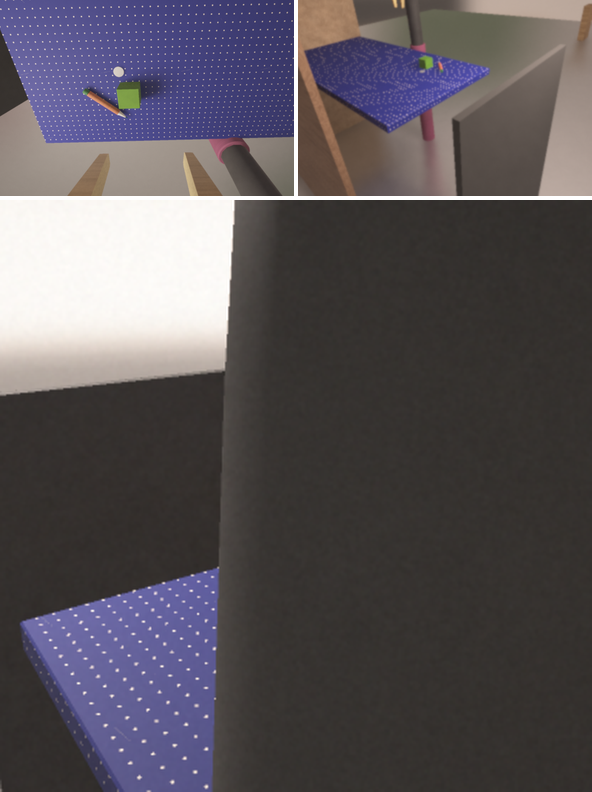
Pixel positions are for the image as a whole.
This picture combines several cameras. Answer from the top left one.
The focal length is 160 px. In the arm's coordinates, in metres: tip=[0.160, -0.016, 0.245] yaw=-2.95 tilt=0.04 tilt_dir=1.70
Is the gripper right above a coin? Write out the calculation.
Coin: pixel (118, 71)
Spot straight below the gripper: (150, 60)
Gap right in the image: about -0.071 m
Gap up in the image: about -0.023 m
Image right, in the arm's axes = (cos(yaw), sin(yaw)) = (cos(-2.95), sin(-2.95)) = (-0.982, -0.190)
Image up, in the arm's axes = (-sin(yaw), cos(yaw)) = (0.190, -0.982)
Move = gap right * image right + gap up * image up = -0.071 * (-0.982, -0.190) + (-0.023) * (0.190, -0.982) = (0.065, 0.036) m
Target = tip + move = (0.160, -0.016) + (0.065, 0.036) = (0.225, 0.020) m
Length of the move = sqrt(0.065^2 + 0.036^2) = 0.074 m
Lined up (within 0.02 m)? 0.074 >= 0.02, so no
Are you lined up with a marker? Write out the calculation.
Marker: pixel (103, 102)
Spot straight below the gripper: (150, 60)
Gap right in the image: about -0.113 m
Gap up in the image: about -0.095 m
Image right, in the arm's axes = (cos(yaw), sin(yaw)) = (cos(-2.95), sin(-2.95)) = (-0.982, -0.190)
Image up, in the arm's axes = (-sin(yaw), cos(yaw)) = (0.190, -0.982)
Move = gap right * image right + gap up * image up = -0.113 * (-0.982, -0.190) + (-0.095) * (0.190, -0.982) = (0.093, 0.115) m
Target = tip + move = (0.160, -0.016) + (0.093, 0.115) = (0.253, 0.099) m
Length of the move = sqrt(0.093^2 + 0.115^2) = 0.148 m
Lined up (within 0.02 m)? 0.148 >= 0.02, so no
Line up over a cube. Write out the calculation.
Cube: pixel (129, 95)
Spot straight below the gripper: (150, 60)
Gap right in the image: about -0.045 m
Gap up in the image: about -0.062 m
Image right, in the arm's axes = (cos(yaw), sin(yaw)) = (cos(-2.95), sin(-2.95)) = (-0.982, -0.190)
Image up, in the arm's axes = (-sin(yaw), cos(yaw)) = (0.190, -0.982)
Move = gap right * image right + gap up * image up = -0.045 * (-0.982, -0.190) + (-0.062) * (0.190, -0.982) = (0.032, 0.069) m
Target = tip + move = (0.160, -0.016) + (0.032, 0.069) = (0.192, 0.053) m
Length of the move = sqrt(0.032^2 + 0.069^2) = 0.076 m
Lined up before moving (within 0.02 m)? 0.076 >= 0.02, so no
